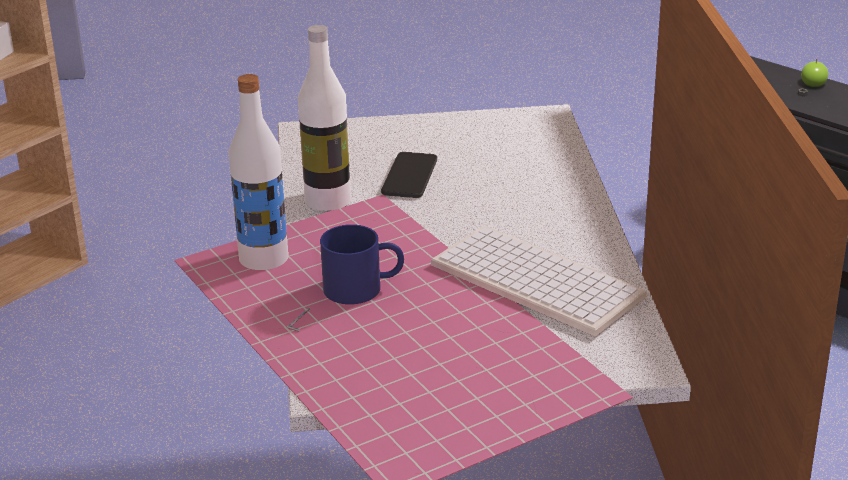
<question>Is the spot at pixel (52,275) further away from the camera than the mug near (354,263)?</question>
<answer>Yes.</answer>
<question>Is the separation between the phone near (409,174) and the camera under 580 cm?</question>
<answer>Yes.</answer>
<question>Out of the bottle near (323,130) and the spot at pixel (365,69), which one is the farther away?</question>
<answer>spot at pixel (365,69)</answer>
<question>The spot at pixel (49,263) or the spot at pixel (717,37), farther from camera?</question>
<answer>spot at pixel (49,263)</answer>
<question>Along the optical axis, what's the offset from the keyboard near (539,280) to the spot at pixel (227,223), in cm? Roughly is fine. Digits only.</question>
<answer>157</answer>
<question>What's the as-the-crow-flies distance from the spot at pixel (49,263) to the spot at pixel (661,31), in cm? Roughly is fine. Digits only.</question>
<answer>167</answer>
<question>Is the spot at pixel (661,31) nearer the camera than the spot at pixel (794,270), or is it the reverse?</question>
<answer>spot at pixel (794,270)</answer>
